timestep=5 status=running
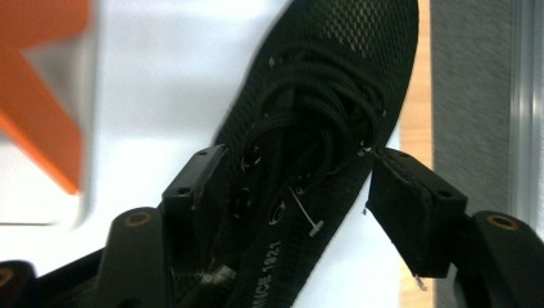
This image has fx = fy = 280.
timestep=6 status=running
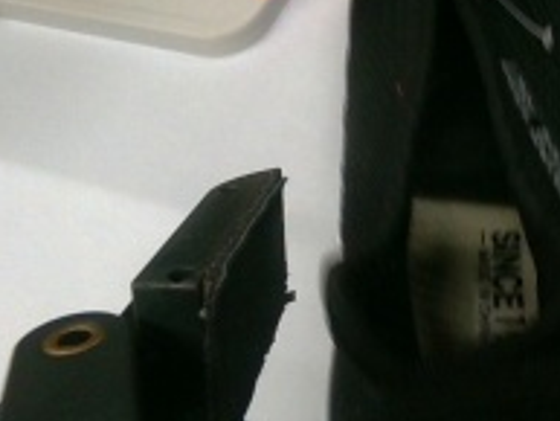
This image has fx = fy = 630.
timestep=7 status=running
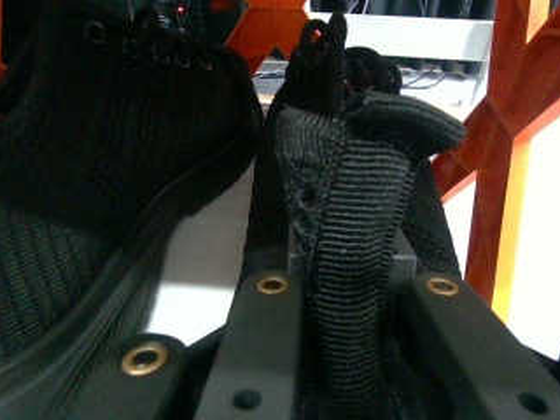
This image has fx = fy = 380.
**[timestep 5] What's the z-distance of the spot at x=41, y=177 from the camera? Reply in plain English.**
180 millimetres, roughly.

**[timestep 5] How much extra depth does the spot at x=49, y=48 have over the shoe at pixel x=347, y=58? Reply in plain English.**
That's about 65 millimetres.

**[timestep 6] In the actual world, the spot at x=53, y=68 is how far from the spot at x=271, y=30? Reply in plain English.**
~102 millimetres

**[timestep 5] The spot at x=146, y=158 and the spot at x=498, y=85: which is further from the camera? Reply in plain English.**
The spot at x=498, y=85 is further away.

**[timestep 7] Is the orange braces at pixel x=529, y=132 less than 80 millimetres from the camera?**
no

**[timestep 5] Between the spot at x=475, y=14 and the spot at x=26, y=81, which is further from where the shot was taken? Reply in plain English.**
The spot at x=475, y=14 is further away.

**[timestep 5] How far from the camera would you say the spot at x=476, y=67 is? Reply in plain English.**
About 946 millimetres from the camera.

